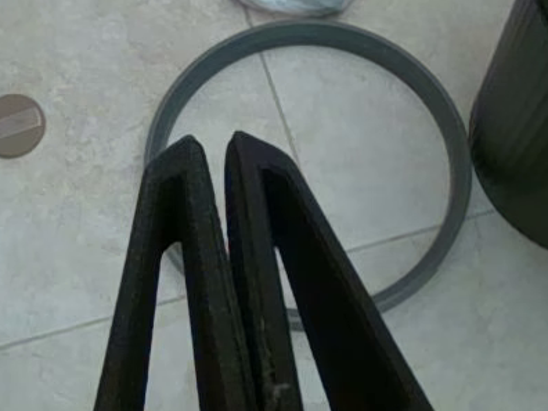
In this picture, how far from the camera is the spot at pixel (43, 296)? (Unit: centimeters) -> about 65.0 centimeters
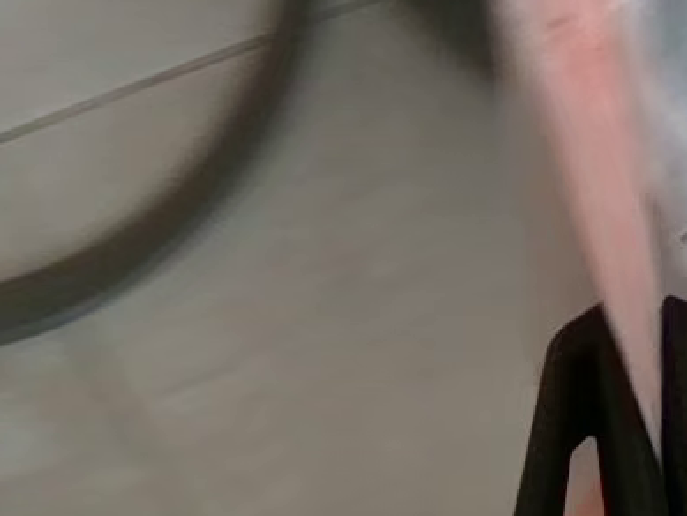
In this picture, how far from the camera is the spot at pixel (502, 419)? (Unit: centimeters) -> about 43.3 centimeters
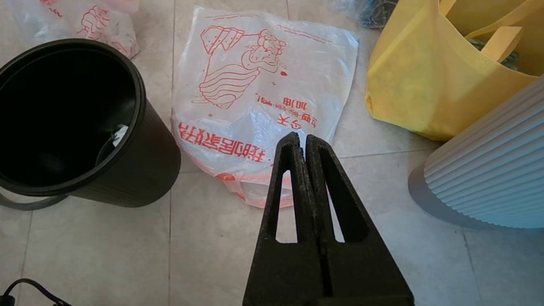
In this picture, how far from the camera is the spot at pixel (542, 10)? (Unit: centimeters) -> about 40.6 centimeters
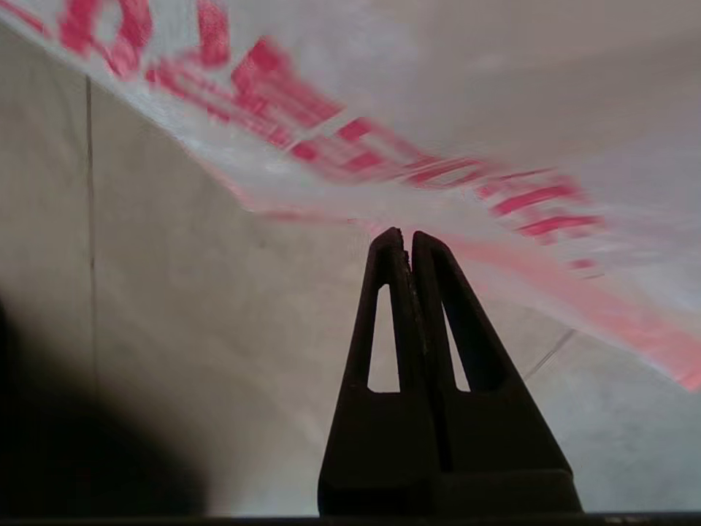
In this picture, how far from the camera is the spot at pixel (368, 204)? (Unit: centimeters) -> about 21.4 centimeters
